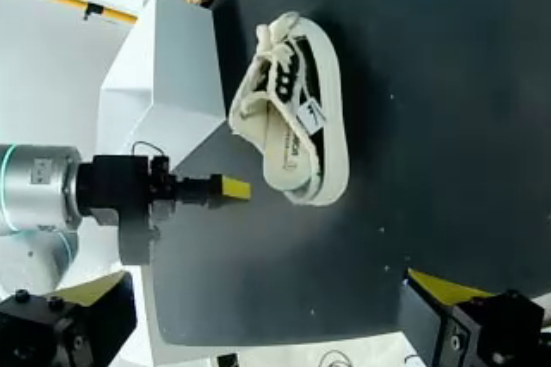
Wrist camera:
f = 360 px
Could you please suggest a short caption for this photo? Robot workspace seen from the wrist
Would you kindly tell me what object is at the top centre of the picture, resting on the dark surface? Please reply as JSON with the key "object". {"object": "shoe"}
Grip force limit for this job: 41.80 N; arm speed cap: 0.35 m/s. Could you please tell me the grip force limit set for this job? 41.80 N
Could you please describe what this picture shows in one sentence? A cream-white shoe with dark panels lies on a dark tabletop, with a robot arm reaching in from the left and yellow-tipped gripper fingers at the bottom edge.
How about the shoe at 295,112, does it exceed 4 inches across? Yes.
